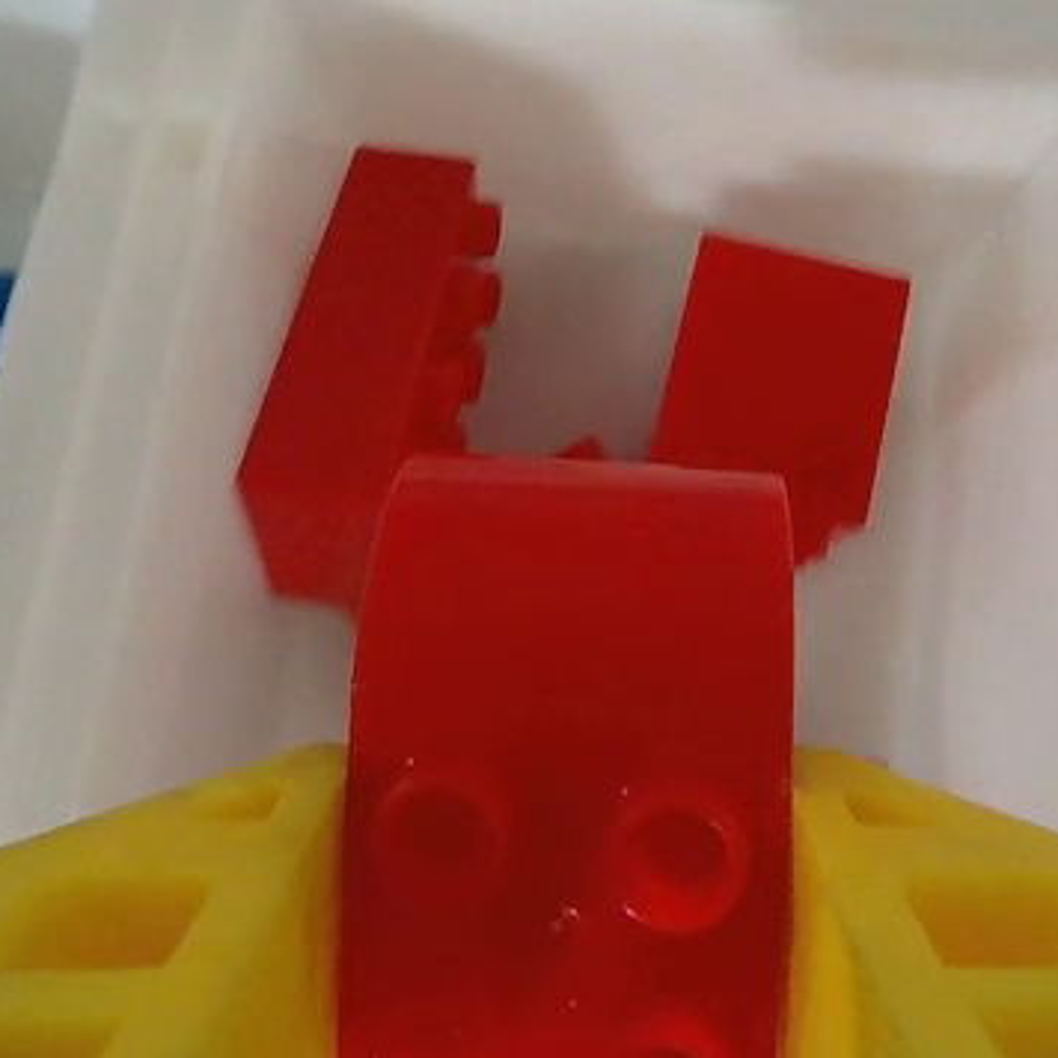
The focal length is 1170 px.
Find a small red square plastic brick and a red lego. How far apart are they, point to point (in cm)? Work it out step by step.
Small red square plastic brick: pixel (789, 337), depth ≈ 16.9 cm
Red lego: pixel (572, 679), depth ≈ 8.3 cm
Offset in the image plane ≈ 4.2 cm
Depth offset = 16.9 - 8.3 = 8.6 cm
Distance = √(offset in the image plane² + depth offset²) = √(4.2² + 8.6²) = 9.6 cm
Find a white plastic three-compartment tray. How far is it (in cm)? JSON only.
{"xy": [161, 66], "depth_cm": 13.5}
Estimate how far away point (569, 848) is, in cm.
8.1
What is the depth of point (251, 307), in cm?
14.4
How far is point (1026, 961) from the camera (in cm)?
7.2
